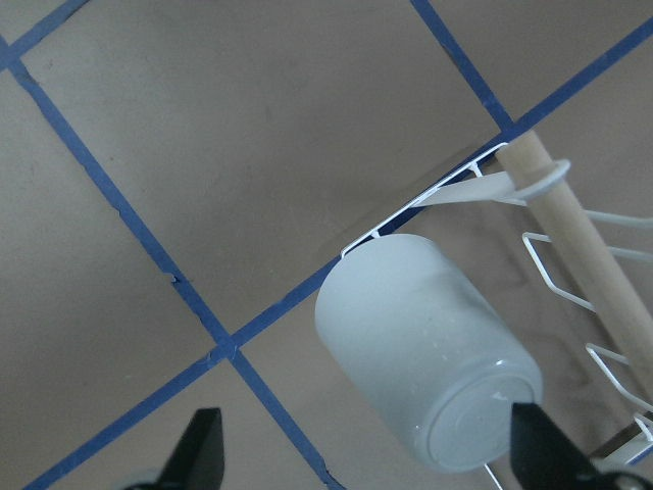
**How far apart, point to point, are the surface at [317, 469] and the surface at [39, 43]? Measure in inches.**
13.3 inches

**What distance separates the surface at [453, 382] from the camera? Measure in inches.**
6.3 inches

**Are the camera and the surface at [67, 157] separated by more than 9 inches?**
Yes

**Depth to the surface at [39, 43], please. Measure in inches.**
12.1 inches

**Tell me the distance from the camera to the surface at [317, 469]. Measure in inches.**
12.8 inches

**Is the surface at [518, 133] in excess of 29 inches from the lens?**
No

